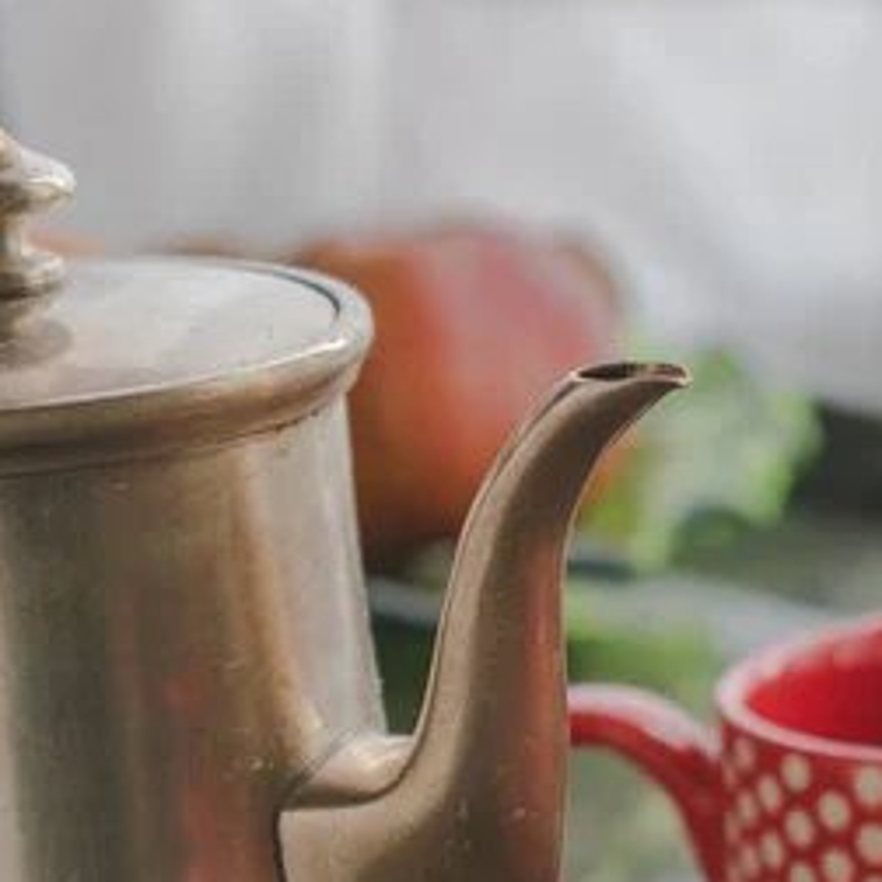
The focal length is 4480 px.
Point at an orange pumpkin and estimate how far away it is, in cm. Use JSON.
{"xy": [460, 362], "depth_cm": 95.8}
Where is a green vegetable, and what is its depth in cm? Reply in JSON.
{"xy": [705, 463], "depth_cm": 99.9}
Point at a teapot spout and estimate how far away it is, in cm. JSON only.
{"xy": [470, 764], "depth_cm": 58.1}
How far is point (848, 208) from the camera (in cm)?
105.7
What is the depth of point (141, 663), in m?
0.567
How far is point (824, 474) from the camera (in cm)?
110.0
